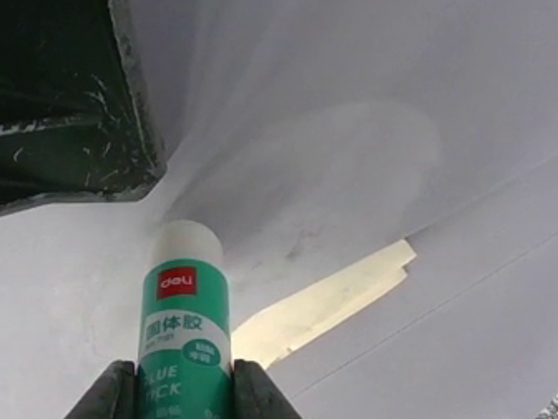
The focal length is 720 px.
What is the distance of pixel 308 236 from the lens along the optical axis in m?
0.183

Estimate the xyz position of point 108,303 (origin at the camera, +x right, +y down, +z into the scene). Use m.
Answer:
(-0.045, 0.025, 0.185)

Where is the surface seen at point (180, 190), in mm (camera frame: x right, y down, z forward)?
(-25, -5, 178)

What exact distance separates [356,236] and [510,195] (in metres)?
0.038

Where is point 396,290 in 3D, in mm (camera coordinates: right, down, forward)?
(29, 21, 188)

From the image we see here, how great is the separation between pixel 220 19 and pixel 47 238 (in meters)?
0.069

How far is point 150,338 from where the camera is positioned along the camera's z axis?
14.0cm

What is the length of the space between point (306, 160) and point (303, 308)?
39 mm

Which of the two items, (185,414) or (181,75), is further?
(181,75)

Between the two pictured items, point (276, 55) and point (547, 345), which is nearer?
point (276, 55)

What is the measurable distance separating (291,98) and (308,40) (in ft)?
0.044

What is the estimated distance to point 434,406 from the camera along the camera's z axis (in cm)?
19.9

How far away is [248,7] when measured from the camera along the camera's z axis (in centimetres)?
16.7

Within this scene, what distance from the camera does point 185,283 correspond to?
0.490 ft

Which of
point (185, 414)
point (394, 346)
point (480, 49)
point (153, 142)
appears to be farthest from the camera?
point (394, 346)

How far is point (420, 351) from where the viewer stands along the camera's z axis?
194 mm

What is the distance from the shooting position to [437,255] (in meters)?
0.186

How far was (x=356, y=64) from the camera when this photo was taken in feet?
0.564

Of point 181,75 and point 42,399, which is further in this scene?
point 42,399

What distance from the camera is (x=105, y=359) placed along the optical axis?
0.189 meters

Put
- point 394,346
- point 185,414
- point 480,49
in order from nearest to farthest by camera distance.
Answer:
point 185,414, point 480,49, point 394,346

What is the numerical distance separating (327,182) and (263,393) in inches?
2.85

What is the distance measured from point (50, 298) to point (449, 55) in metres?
0.114
